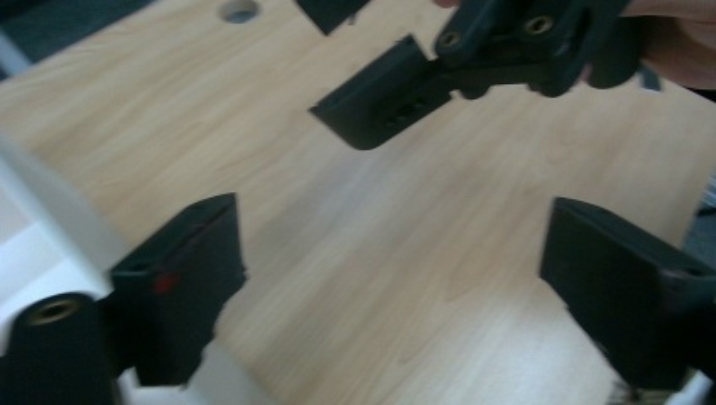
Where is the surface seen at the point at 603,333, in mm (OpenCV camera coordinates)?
(50, 27, 74)

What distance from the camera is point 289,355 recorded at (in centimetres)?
26.2

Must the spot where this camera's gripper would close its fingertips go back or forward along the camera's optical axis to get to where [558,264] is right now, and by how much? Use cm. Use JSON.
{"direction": "back", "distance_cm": 2.6}

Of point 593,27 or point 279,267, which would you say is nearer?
point 593,27

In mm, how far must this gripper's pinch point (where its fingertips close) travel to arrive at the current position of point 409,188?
222

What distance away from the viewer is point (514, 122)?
0.371 meters

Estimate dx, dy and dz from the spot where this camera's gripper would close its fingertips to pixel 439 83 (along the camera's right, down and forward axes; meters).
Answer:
(0.014, -0.042, -0.006)

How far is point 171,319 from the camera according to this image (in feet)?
0.208

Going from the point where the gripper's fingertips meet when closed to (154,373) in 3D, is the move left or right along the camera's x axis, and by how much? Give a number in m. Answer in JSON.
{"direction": "left", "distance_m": 0.045}

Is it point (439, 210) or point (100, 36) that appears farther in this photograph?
point (100, 36)

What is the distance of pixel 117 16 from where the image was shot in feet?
4.338

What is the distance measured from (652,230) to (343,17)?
321mm

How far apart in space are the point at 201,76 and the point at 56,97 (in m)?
0.144

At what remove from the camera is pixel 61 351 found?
0.051 meters

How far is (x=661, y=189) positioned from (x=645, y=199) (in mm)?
22

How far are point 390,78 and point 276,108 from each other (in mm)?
286

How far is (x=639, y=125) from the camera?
37.5 centimetres

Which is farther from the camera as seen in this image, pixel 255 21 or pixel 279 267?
pixel 255 21

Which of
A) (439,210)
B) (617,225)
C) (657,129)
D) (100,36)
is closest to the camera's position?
(617,225)

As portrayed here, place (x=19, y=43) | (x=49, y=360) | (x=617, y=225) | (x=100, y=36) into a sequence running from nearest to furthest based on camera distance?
(x=49, y=360), (x=617, y=225), (x=100, y=36), (x=19, y=43)

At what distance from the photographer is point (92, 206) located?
12.29 inches

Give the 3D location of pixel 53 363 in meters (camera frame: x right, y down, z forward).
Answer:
(-0.042, 0.022, 0.050)

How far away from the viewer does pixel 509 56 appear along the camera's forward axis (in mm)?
95

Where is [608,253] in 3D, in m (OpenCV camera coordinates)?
(0.050, 0.010, 0.073)

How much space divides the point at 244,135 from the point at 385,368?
0.797ft

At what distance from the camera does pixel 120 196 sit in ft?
1.043

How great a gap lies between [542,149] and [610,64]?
7.48 inches
